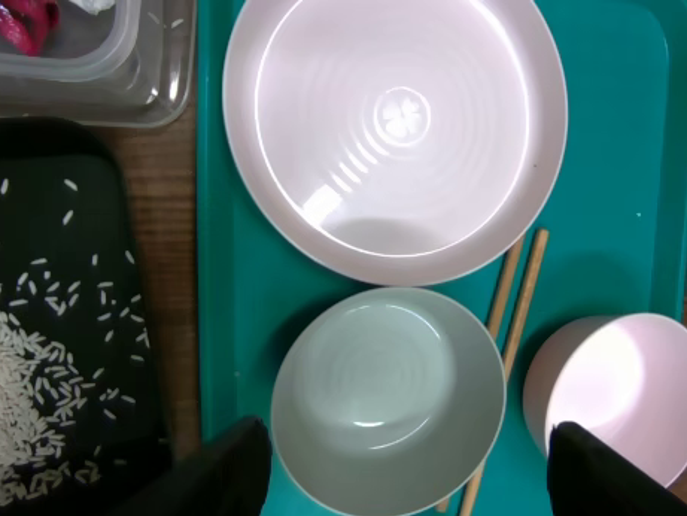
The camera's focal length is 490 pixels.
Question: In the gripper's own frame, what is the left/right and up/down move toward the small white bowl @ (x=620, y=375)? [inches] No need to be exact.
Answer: 6 inches right; 5 inches down

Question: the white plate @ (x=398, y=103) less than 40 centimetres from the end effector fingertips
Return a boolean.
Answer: true

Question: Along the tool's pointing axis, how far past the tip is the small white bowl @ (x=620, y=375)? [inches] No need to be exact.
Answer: 8 inches

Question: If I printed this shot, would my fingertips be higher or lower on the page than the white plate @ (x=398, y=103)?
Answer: lower

